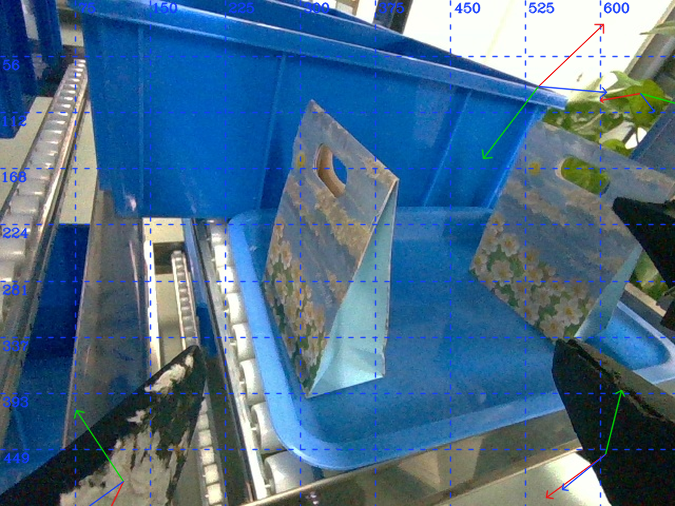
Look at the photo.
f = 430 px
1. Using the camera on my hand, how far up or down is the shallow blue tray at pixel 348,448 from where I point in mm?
122 down
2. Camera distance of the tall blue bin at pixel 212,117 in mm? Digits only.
341
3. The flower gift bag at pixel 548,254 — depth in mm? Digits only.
359
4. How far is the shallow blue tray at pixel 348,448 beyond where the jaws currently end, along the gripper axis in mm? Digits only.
64
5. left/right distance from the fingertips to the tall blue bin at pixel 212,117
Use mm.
116 left
